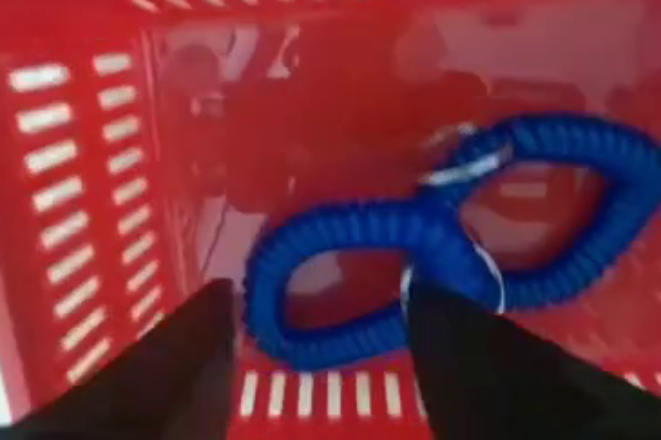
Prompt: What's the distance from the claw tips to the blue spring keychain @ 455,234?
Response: about 38 mm

